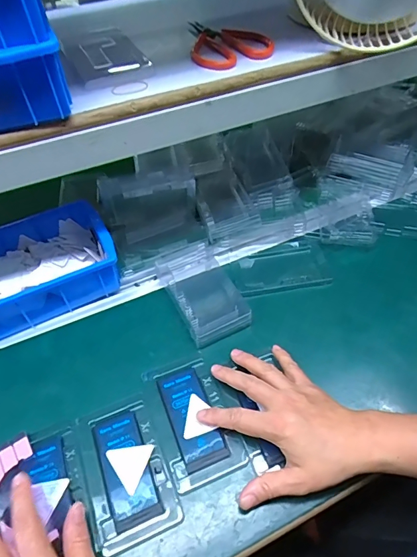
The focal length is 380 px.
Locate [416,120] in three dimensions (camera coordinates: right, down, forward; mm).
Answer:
(366, -278, 673)

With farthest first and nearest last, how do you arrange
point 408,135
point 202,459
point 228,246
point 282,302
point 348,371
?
point 408,135 → point 228,246 → point 282,302 → point 348,371 → point 202,459

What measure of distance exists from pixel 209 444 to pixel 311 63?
1.369 ft

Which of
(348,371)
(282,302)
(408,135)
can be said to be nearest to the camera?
(348,371)

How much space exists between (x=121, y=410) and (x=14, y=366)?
14.3 centimetres

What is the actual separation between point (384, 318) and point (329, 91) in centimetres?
28.3

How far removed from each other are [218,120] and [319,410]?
1.032 ft

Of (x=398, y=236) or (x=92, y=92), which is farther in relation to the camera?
(x=398, y=236)

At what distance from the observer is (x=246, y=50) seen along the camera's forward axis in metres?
0.419

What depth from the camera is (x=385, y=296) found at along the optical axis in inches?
19.85

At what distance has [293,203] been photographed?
56.9cm

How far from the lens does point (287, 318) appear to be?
474 millimetres

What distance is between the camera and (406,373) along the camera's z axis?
0.431 metres

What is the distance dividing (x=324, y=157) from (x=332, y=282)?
0.287 meters

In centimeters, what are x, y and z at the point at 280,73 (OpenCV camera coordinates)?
(7.7, -21.8, 40.8)

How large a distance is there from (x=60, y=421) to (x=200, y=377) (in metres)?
0.151

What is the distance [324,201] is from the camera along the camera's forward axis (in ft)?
1.972

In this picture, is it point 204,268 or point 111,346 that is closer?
point 111,346

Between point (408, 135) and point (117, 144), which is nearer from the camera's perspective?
point (117, 144)

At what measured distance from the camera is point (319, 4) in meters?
0.401

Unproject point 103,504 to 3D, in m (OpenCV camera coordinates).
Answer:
(-0.096, 0.205, 0.353)

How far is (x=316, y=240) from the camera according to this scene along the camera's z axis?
0.548 metres

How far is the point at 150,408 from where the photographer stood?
407 mm
